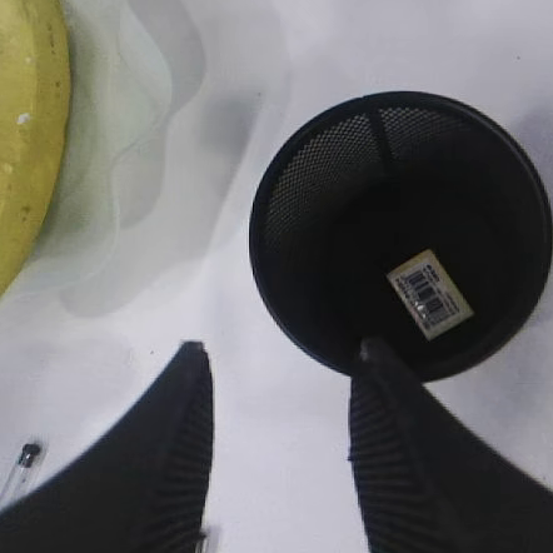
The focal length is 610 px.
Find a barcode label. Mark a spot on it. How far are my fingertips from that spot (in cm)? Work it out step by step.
Where the fingertips would meet: at (277, 357), depth: about 12.1 cm
Barcode label: at (429, 294), depth: about 25.6 cm
Forward = object depth - fingertip depth = 25.6 - 12.1 = 13.5 cm
Right of the fingertips: about 6.2 cm
Down from the fingertips: about 0.2 cm
Total distance = sqrt(forward^2 + right^2 + down^2) = sqrt(13.5^2 + 6.2^2 + 0.2^2) = 14.9 cm
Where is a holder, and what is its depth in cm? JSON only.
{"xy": [318, 178], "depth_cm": 21.3}
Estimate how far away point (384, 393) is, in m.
0.094
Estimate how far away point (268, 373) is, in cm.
27.7
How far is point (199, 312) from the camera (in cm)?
29.1
